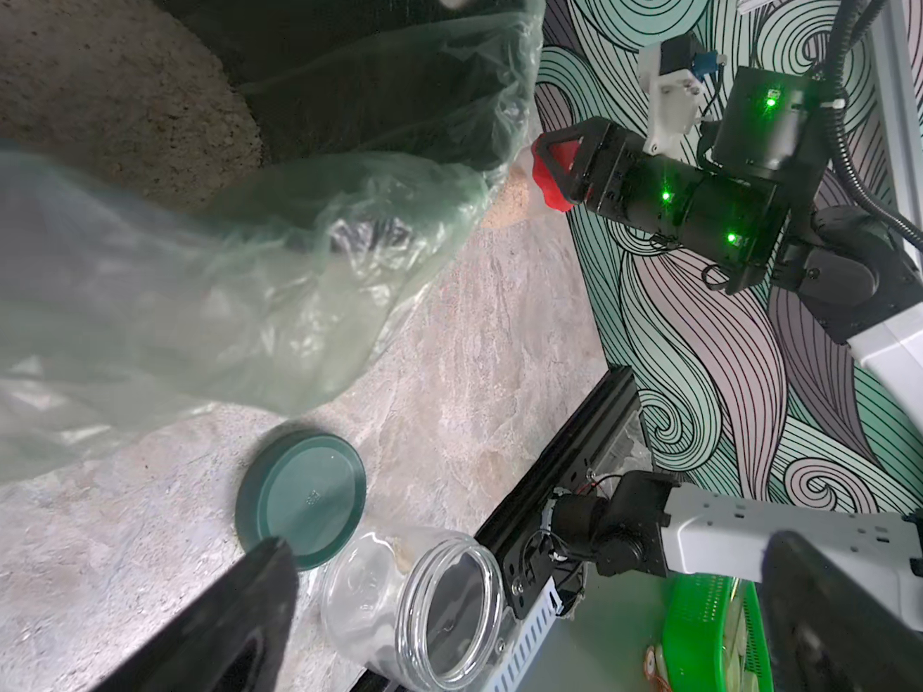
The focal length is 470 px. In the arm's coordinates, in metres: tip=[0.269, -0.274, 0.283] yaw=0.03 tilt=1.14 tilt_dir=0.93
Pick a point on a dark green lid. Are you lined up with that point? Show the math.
Dark green lid: pixel (300, 494)
Where the gripper would land if lowered straight down: (116, 489)
Error right in the image: about 0.095 m
Error up in the image: about -0.008 m
Image right, in the arm's axes = (cos(yaw), sin(yaw)) = (cos(0.03), sin(0.03)) = (1.000, 0.030)
Image up, in the arm's axes = (-sin(yaw), cos(yaw)) = (-0.030, 1.000)
Move = error right * image right + error up * image up = 0.095 * (1.000, 0.030) + (-0.008) * (-0.030, 1.000) = (0.095, -0.005) m
Target = tip + move = (0.269, -0.274) + (0.095, -0.005) = (0.364, -0.279) m
Distance to move = sqrt(0.095^2 + (-0.005)^2) = 0.095 m
Lined up (within 0.02 m)? 0.095 >= 0.02, so no
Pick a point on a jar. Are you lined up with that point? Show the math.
Jar: pixel (413, 591)
Where the gripper would land if lowered straight down: (116, 489)
Error right in the image: about 0.138 m
Error up in the image: about -0.059 m
Image right, in the arm's axes = (cos(yaw), sin(yaw)) = (cos(0.03), sin(0.03)) = (1.000, 0.030)
Image up, in the arm's axes = (-sin(yaw), cos(yaw)) = (-0.030, 1.000)
Move = error right * image right + error up * image up = 0.138 * (1.000, 0.030) + (-0.059) * (-0.030, 1.000) = (0.140, -0.055) m
Target = tip + move = (0.269, -0.274) + (0.140, -0.055) = (0.409, -0.329) m
Distance to move = sqrt(0.140^2 + (-0.055)^2) = 0.150 m
Lined up (within 0.02 m)? 0.150 >= 0.02, so no
